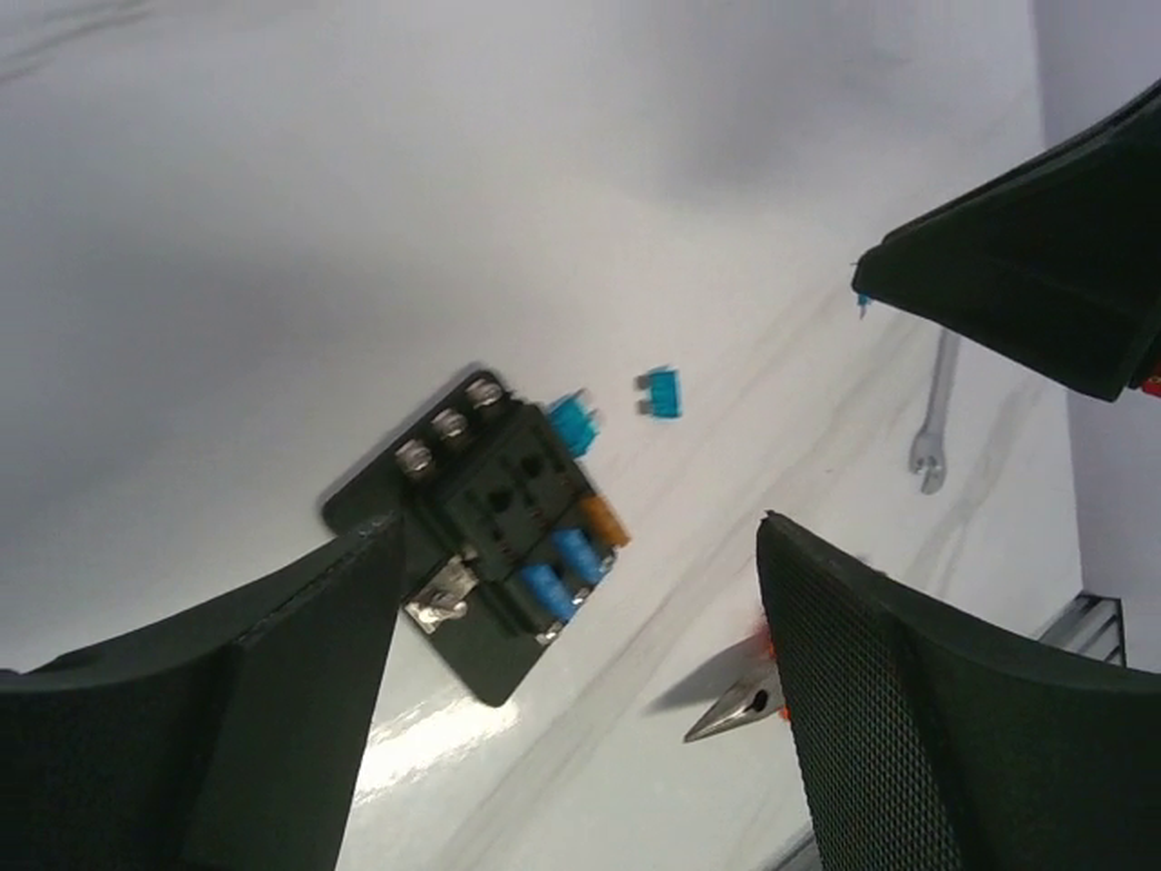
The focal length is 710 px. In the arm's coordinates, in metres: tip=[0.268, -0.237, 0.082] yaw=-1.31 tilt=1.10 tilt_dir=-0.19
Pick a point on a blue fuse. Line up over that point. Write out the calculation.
Blue fuse: at (550, 590)
Going straight down, the gripper lands at: (430, 513)
Gap right in the picture ≈ 0.032 m
Gap up in the picture ≈ -0.022 m
Picture right, in the arm's axes = (cos(yaw), sin(yaw)) = (cos(-1.31), sin(-1.31)) = (0.258, -0.966)
Picture up, in the arm's axes = (-sin(yaw), cos(yaw)) = (0.966, 0.258)
Move = gap right × picture right + gap up × picture up = 0.032 × (0.258, -0.966) + (-0.022) × (0.966, 0.258) = (-0.013, -0.037) m
Goal = tip + move = (0.268, -0.237) + (-0.013, -0.037) = (0.255, -0.274) m
Length of the move = √((-0.013)² + (-0.037)²) = 0.039 m
Lined up before the move (within 0.02 m)? 0.039 ≥ 0.02, so no
